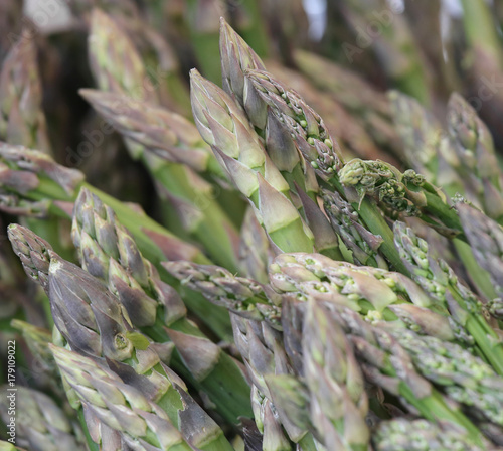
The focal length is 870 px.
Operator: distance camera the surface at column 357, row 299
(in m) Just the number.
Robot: 0.170
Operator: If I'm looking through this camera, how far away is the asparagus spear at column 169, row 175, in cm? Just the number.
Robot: 25.5
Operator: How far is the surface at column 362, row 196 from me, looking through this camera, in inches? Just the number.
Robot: 7.0
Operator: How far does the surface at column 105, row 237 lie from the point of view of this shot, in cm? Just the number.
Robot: 20.0
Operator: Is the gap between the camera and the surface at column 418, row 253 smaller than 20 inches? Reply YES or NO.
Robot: YES
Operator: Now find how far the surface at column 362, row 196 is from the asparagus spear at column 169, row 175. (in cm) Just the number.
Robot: 8.9
